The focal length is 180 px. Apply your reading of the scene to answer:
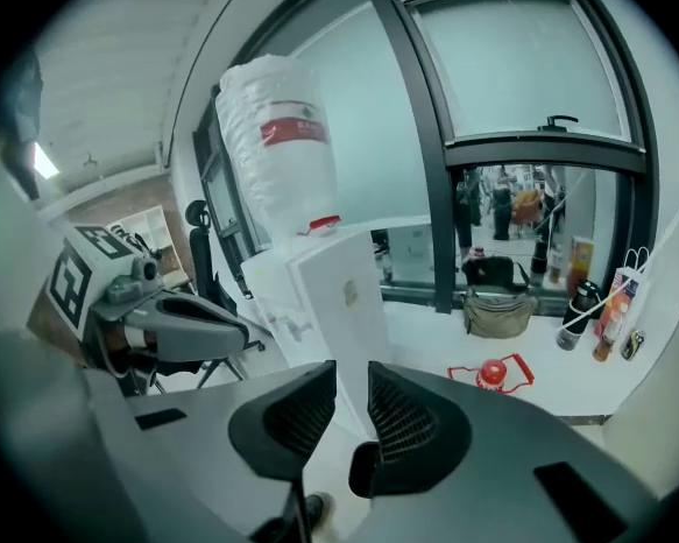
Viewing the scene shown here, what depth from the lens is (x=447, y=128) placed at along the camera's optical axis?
463 mm

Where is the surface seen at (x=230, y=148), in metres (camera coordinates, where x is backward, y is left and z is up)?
(-0.349, 0.275, 0.304)

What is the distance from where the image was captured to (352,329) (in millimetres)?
444

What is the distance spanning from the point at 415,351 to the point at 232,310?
1.21 meters

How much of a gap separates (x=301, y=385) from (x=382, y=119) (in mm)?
930

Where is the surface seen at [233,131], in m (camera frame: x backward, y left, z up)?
(-0.313, 0.250, 0.324)

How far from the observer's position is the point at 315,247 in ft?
1.21

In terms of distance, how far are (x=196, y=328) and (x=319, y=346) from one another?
311mm

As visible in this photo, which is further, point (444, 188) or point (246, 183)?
point (444, 188)

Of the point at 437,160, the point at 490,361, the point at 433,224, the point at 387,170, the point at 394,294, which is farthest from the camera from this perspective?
the point at 394,294

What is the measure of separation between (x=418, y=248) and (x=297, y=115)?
2.614 feet

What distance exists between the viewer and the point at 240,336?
0.14m

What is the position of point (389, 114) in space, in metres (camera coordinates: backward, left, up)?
(-0.592, -0.204, 0.679)

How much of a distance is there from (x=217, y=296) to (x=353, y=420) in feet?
3.56

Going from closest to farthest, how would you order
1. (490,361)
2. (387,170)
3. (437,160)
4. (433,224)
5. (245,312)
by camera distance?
(490,361) < (437,160) < (433,224) < (387,170) < (245,312)

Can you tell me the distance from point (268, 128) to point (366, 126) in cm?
59.5

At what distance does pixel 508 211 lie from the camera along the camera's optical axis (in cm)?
55.3

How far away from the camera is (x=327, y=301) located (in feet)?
1.22

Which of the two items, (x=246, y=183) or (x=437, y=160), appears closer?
(x=246, y=183)

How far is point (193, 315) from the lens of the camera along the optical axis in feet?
0.48

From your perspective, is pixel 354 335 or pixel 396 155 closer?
pixel 354 335

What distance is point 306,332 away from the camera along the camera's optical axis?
1.291 feet

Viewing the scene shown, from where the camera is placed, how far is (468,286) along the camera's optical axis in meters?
0.79
